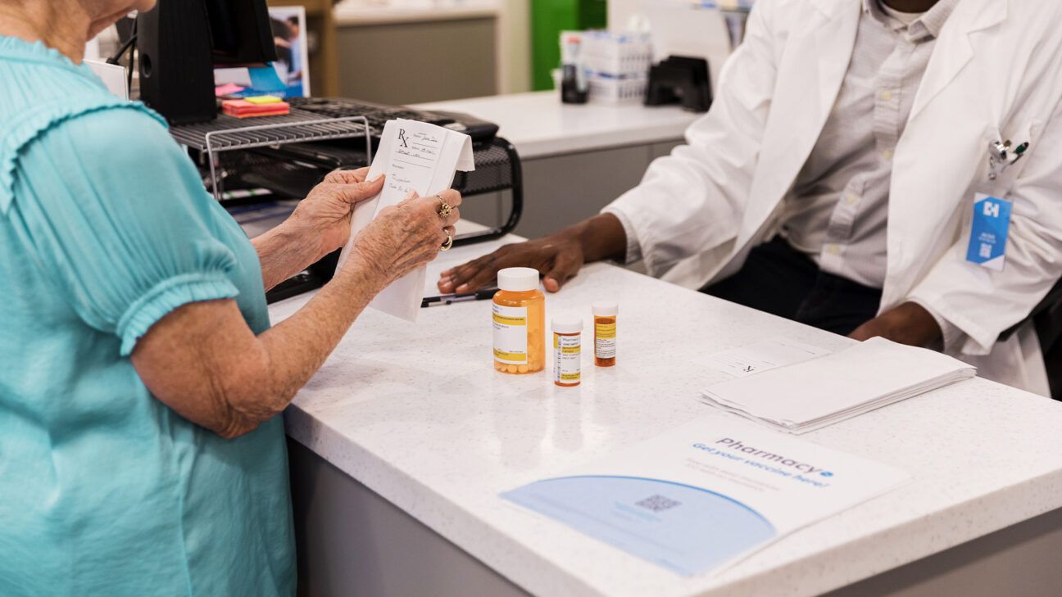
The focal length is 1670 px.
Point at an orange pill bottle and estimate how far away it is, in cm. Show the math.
Position in the image: (519, 322)
Opposite edges: (519, 268), (519, 374)
Span in the image = 374 − 268 = 106 px
Actual span ≈ 9.7 cm
Distance from the camera = focal length × actual span ÷ span in the image = 1670 × 9.7 ÷ 106 = 152.8 cm
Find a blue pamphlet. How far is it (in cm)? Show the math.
Position in the image: (705, 494)
Opposite edges: (505, 497), (906, 475)
Span in the image = √((906 − 505)² + (497 − 475)²) = 402 px
Actual span ≈ 31.3 cm
Distance from the camera = focal length × actual span ÷ span in the image = 1670 × 31.3 ÷ 402 = 130.0 cm
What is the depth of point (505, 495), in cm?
130.1
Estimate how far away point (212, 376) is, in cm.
131.6
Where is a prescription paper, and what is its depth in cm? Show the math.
Position in the image: (407, 174)
Opposite edges: (383, 310), (426, 124)
Span in the image = √((426 − 383)² + (310 − 124)²) = 191 px
Actual span ≈ 18.1 cm
Distance from the camera = focal length × actual span ÷ span in the image = 1670 × 18.1 ÷ 191 = 158.3 cm
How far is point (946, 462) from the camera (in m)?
1.357
